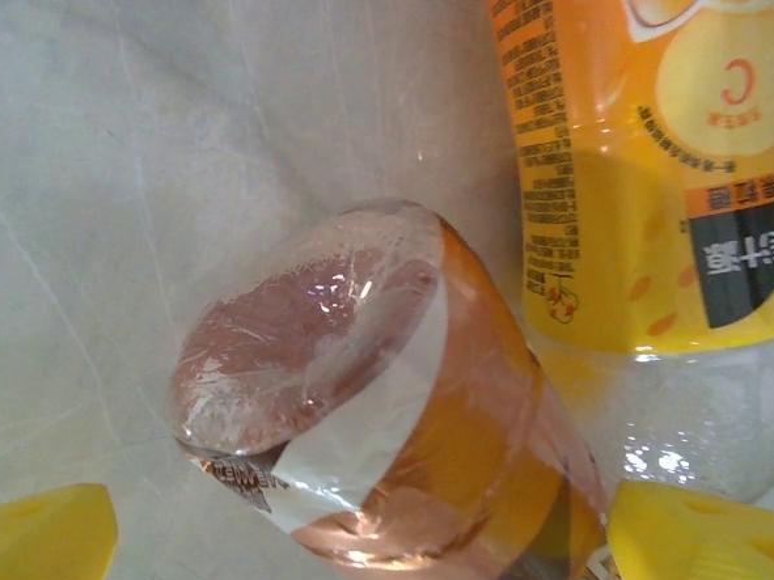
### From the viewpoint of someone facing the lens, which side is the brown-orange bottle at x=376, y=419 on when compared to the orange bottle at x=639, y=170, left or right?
Right.

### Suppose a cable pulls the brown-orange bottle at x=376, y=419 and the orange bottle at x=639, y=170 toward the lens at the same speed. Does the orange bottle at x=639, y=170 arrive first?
No.

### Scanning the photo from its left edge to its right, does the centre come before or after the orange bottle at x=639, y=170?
Before.

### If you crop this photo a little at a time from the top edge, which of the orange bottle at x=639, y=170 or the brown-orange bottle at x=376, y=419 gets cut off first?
The orange bottle.

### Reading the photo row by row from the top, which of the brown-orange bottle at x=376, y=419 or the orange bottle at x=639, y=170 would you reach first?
The orange bottle.

